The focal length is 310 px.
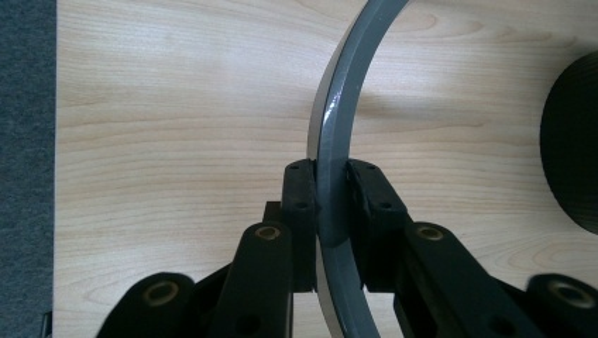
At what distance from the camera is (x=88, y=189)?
0.679 feet

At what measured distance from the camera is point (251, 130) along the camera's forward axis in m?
0.234

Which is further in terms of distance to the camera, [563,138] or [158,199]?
[563,138]

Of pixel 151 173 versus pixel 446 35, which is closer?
pixel 151 173

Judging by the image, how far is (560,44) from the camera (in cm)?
31.0

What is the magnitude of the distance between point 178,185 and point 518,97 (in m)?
0.320

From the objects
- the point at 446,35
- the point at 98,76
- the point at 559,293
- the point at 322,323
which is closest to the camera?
the point at 559,293

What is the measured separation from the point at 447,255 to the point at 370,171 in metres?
0.037

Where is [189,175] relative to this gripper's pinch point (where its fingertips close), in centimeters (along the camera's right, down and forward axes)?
(-9.0, -0.4, 10.9)

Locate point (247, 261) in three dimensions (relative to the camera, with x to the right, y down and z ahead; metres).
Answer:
(-0.011, 0.019, 0.064)

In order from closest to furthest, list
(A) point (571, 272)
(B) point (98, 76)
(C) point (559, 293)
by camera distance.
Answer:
(C) point (559, 293)
(B) point (98, 76)
(A) point (571, 272)

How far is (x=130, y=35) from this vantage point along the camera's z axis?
0.215 m

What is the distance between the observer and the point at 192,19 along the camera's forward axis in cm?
22.6

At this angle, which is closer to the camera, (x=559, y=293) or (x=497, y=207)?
(x=559, y=293)

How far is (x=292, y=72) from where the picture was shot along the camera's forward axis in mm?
243

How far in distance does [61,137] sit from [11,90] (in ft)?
2.494

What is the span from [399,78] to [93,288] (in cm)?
28.4

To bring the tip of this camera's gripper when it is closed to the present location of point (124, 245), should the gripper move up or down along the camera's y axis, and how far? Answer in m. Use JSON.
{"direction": "down", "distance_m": 0.045}

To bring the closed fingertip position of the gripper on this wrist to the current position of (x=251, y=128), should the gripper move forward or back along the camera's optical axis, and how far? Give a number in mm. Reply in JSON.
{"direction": "forward", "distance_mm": 121}

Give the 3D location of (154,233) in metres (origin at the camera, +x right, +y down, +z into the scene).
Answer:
(-0.103, 0.045, 0.216)

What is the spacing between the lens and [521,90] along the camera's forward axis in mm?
297

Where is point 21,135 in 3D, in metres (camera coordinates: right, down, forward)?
(-0.666, -0.082, 0.729)

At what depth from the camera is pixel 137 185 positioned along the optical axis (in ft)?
0.703

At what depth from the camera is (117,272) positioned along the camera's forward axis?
0.688 ft

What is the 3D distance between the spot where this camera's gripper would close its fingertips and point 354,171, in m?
0.020

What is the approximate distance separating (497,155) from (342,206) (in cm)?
25.4

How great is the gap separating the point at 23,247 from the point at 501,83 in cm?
99.5
